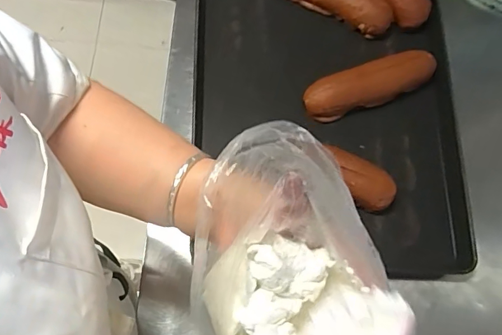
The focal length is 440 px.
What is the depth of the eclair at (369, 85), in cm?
66.1
